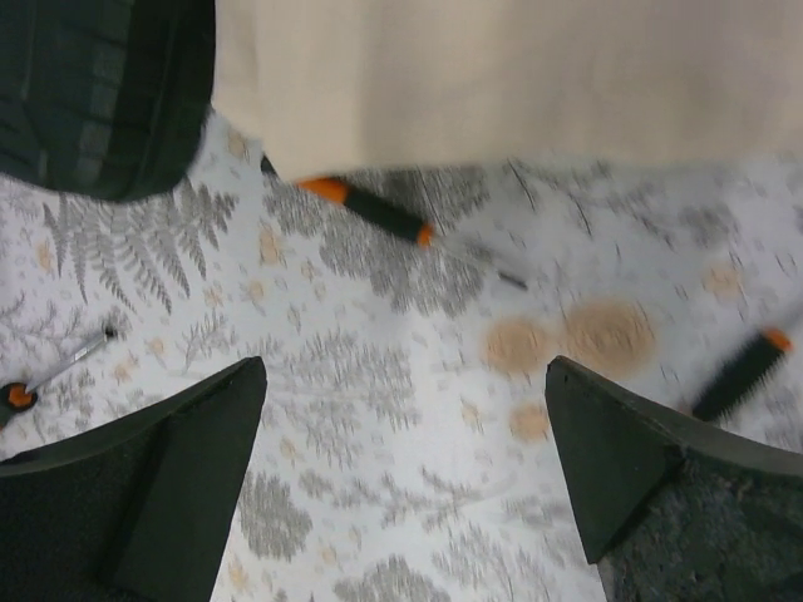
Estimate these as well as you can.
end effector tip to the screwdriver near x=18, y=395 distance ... 344 mm
